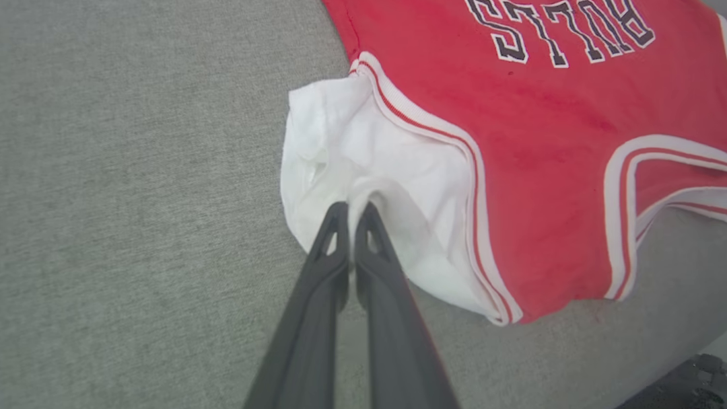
**distance from camera to the cushion at pixel 104,158 (meters)?**
0.155 metres.

**Please report the distance between the lens and the sleeve at pixel 367,151. (Unit: meters)**
0.167 metres.

**distance from the cushion at pixel 104,158 to the sleeve at pixel 367,151 (meters)?**
0.128 metres.

**distance camera the spot at pixel 394,9
(Unit: meters)**
0.214 metres.

**Judging by depth only, is the red jersey at pixel 541,110 nearer to the viewer than the spot at pixel 63,144? Yes or no?**
No.

**Camera-wise, the spot at pixel 421,296 or the spot at pixel 585,134, which is closer?**
The spot at pixel 421,296.

